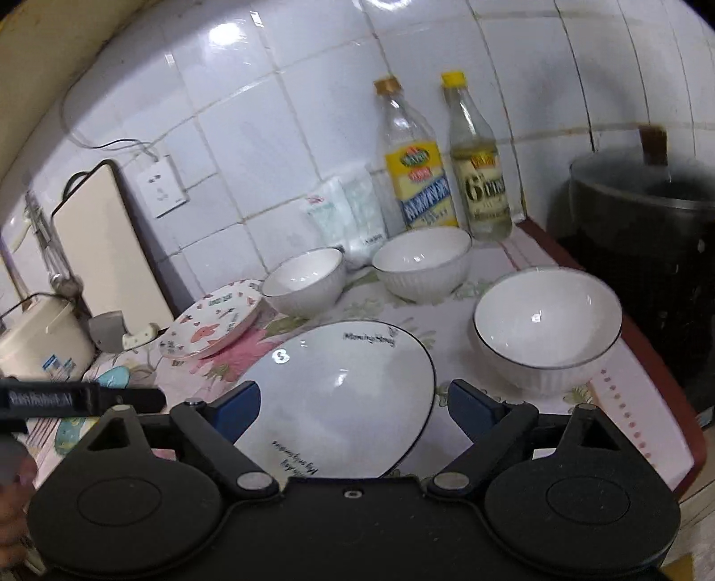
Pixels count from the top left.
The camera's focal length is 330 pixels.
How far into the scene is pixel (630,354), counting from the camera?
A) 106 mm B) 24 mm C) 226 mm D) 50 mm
C)

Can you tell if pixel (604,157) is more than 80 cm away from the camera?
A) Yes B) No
B)

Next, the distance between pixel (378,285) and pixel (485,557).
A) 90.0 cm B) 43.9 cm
B)

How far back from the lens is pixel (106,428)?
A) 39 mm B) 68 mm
B)

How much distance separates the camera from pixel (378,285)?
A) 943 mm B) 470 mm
B)

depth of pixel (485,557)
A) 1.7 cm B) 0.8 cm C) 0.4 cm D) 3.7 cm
D)

